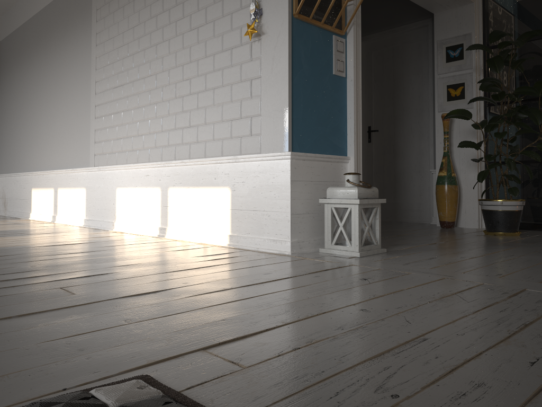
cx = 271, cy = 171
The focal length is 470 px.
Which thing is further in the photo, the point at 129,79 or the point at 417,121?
the point at 417,121

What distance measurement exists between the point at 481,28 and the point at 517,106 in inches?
42.5

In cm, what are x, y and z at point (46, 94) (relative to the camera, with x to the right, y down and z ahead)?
(-272, -94, 566)

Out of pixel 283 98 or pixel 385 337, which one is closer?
pixel 385 337

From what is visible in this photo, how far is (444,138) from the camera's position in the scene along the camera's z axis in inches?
180

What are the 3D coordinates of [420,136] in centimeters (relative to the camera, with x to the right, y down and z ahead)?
(173, -40, 541)

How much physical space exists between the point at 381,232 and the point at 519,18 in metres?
2.46

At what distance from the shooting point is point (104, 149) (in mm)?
4431

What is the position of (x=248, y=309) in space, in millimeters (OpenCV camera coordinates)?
(-71, 437, 1480)

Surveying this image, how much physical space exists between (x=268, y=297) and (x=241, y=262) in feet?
2.57

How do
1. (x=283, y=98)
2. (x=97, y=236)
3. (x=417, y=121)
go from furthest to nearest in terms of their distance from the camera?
(x=417, y=121) > (x=97, y=236) > (x=283, y=98)

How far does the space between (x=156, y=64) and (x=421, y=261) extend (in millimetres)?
2549

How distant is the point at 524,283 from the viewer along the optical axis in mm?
1884

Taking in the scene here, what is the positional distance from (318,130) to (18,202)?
5047 millimetres

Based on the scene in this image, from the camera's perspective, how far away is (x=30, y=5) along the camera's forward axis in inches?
242

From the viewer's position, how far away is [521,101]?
13.8 feet

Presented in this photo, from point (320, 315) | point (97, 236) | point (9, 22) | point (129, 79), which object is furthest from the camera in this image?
point (9, 22)

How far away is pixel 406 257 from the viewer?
262cm

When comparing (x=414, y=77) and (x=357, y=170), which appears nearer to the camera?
(x=357, y=170)

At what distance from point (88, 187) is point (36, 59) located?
229 cm

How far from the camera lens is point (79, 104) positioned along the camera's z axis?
16.2 ft

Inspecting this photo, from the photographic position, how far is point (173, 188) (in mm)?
3619

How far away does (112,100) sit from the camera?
4.35m
